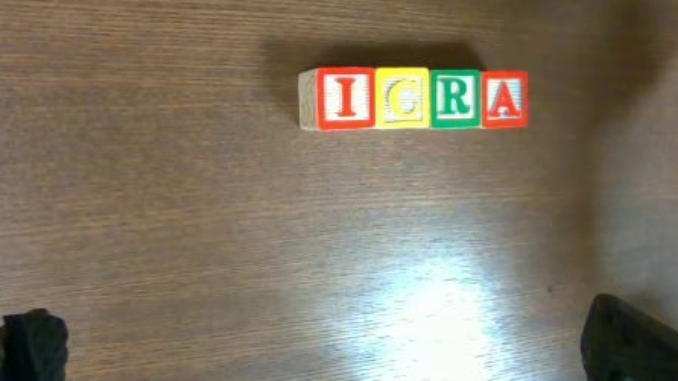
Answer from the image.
What's the range from the camera to the surface at (250, 47), in millimeters? Return JSON. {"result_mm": 245}
So how far away from us is the surface at (453, 336) in this picture, in millimeters? Return JSON. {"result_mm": 313}
Depth comparison between the surface at (386, 125) and the surface at (669, 8): which is farther? Return JSON. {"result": "surface at (669, 8)"}
what is distance of the surface at (227, 360) to the camera
In millimeters, please. Return JSON. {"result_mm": 263}
